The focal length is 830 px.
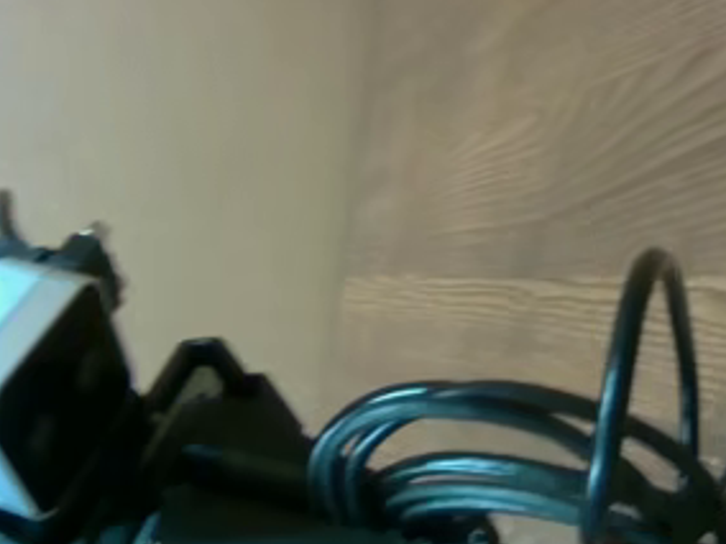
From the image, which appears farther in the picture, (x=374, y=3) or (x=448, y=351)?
(x=374, y=3)

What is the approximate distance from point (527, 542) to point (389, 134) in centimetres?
56.4

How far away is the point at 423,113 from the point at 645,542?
717 mm

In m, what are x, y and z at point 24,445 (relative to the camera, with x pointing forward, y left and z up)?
(0.168, 0.067, -0.035)

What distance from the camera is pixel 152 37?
97.0cm

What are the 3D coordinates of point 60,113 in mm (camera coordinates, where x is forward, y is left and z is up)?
(940, 328, 171)

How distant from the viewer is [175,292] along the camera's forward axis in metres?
0.98

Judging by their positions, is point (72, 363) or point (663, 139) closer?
point (72, 363)

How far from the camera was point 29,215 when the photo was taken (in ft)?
3.06

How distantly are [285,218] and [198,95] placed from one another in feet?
0.56

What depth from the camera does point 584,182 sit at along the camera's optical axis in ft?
1.69

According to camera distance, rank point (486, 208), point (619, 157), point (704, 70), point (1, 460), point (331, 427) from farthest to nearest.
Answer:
point (486, 208), point (619, 157), point (704, 70), point (331, 427), point (1, 460)

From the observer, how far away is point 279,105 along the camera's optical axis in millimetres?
1016

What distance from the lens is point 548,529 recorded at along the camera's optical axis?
481mm

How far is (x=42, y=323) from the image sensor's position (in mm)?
171

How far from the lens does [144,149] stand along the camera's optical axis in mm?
969

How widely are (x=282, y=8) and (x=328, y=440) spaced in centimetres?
90.1

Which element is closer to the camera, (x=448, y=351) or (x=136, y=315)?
(x=448, y=351)

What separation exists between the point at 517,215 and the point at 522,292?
0.06m

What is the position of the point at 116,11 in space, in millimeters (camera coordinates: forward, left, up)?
(956, 270, 287)

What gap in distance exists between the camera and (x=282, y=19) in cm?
101.4

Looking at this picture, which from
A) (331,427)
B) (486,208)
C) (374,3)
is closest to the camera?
(331,427)

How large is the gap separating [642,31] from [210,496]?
1.293ft
